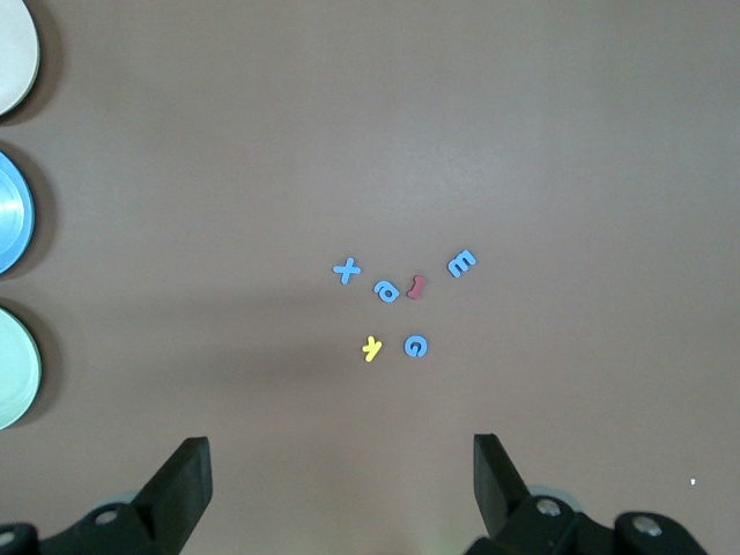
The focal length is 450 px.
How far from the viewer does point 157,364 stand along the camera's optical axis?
2.126 feet

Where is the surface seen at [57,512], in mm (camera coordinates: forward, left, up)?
(677, 481, -356)

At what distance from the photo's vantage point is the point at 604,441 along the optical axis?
2.188ft

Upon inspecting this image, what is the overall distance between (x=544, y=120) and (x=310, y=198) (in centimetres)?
33.6

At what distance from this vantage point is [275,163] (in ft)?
2.008

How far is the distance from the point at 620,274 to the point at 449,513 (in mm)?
438

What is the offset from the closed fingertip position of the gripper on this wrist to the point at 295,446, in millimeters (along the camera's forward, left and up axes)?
(502, 104, -190)

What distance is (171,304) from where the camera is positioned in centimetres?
63.7

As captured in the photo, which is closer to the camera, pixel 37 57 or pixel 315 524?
pixel 37 57

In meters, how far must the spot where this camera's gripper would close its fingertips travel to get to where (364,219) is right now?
0.481

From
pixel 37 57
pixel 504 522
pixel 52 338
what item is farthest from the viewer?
pixel 52 338

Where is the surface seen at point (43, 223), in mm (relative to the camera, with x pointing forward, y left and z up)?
(621, 461, 78)

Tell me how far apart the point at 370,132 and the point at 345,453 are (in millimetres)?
466

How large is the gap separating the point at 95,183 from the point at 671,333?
846 mm

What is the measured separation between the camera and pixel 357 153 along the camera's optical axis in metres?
0.611

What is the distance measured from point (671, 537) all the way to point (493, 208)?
56.1cm

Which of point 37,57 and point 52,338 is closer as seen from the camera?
point 37,57

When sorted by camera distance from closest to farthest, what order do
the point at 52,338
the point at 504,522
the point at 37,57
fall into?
the point at 504,522
the point at 37,57
the point at 52,338

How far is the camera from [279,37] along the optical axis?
0.591 meters

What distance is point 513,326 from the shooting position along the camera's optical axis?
2.112ft

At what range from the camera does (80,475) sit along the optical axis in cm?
66.9

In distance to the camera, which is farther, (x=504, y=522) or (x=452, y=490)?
(x=452, y=490)

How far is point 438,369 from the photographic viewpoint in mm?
651

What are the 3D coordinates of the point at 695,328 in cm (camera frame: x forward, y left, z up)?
(64.5, -47.0, -7.2)

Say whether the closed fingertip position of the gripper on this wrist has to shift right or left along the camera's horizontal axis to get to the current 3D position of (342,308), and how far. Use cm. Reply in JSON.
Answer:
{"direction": "left", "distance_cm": 3.1}

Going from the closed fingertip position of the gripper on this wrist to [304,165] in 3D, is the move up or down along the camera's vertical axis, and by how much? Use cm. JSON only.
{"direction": "up", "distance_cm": 21.5}

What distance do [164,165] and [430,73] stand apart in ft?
1.257
